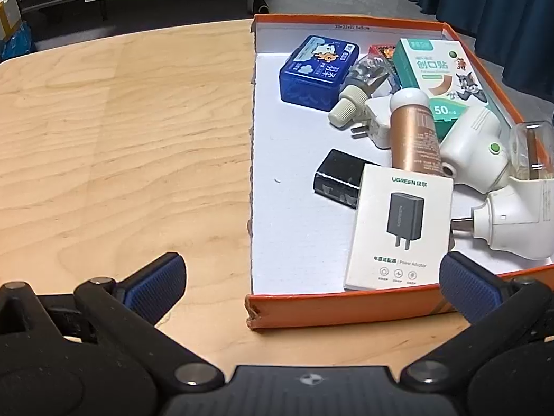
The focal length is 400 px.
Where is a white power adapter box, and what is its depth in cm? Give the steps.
Location: (402, 228)
Endpoints: (354, 225), (449, 241)
Size in pixels = √((449 - 354)² + (241 - 225)²) = 96 px
Real size ≈ 5.8 cm
Distance from the camera = focal length × real size / size in pixels = 400 × 5.8 / 96 = 24.2 cm
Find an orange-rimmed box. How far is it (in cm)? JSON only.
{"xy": [302, 233], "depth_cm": 27.2}
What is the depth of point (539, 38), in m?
1.051
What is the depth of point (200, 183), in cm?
30.0
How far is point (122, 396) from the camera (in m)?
0.049
